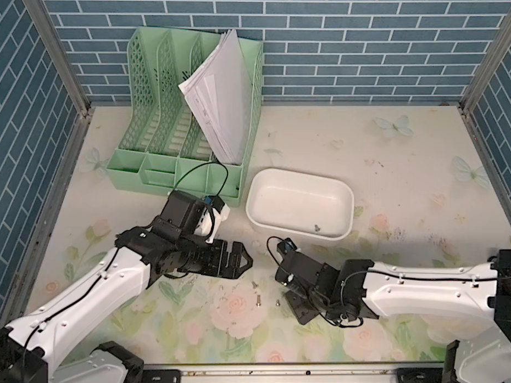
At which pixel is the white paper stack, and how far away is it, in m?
(218, 94), 0.927 m
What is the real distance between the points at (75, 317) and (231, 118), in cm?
58.7
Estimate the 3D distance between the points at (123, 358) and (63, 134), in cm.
72.3
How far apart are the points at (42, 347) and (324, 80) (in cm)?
96.6
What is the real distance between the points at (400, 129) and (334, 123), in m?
0.192
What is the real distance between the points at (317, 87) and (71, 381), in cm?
94.0
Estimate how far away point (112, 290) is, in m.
0.519
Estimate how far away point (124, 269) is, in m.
0.540
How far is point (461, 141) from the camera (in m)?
1.153
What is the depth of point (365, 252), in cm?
93.9
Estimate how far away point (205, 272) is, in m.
0.730
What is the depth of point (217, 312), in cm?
84.7
